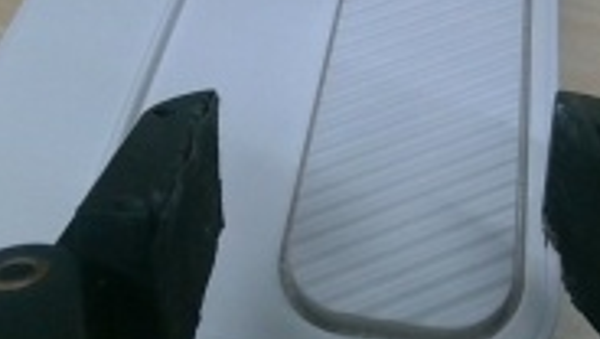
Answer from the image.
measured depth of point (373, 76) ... 14cm.
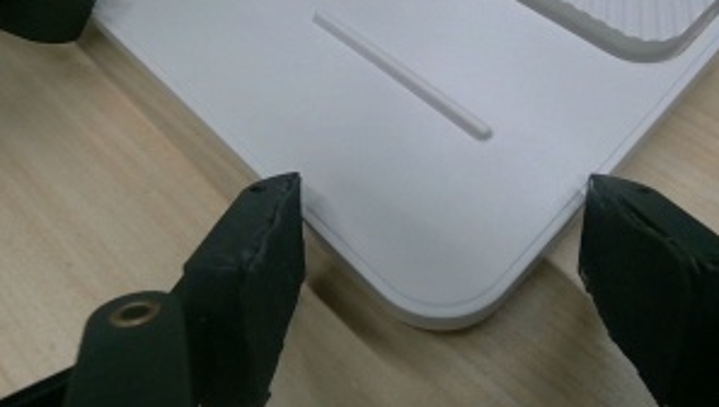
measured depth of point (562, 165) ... 10cm.
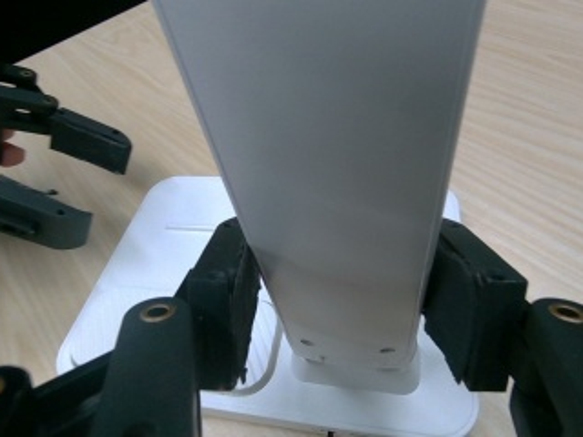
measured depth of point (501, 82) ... 26cm.
